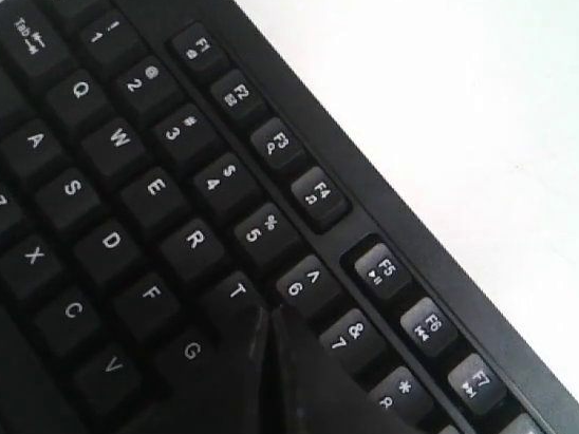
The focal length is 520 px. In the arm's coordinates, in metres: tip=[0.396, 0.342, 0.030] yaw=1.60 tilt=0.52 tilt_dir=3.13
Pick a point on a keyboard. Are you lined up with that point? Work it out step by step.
Keyboard: at (139, 181)
Where the gripper would land: (264, 362)
Offset right in the image ≈ -0.037 m
Offset up in the image ≈ 0.049 m
Image right, in the arm's axes = (cos(yaw), sin(yaw)) = (cos(1.60), sin(1.60)) = (-0.029, 1.000)
Image up, in the arm's axes = (-sin(yaw), cos(yaw)) = (-1.000, -0.029)
Move = offset right × image right + offset up × image up = -0.037 × (-0.029, 1.000) + 0.049 × (-1.000, -0.029) = (-0.048, -0.038) m
Target = tip + move = (0.396, 0.342) + (-0.048, -0.038) = (0.348, 0.304) m
Length of the move = √((-0.048)² + (-0.038)²) = 0.061 m
Lined up (within 0.02 m)? 0.061 ≥ 0.02, so no
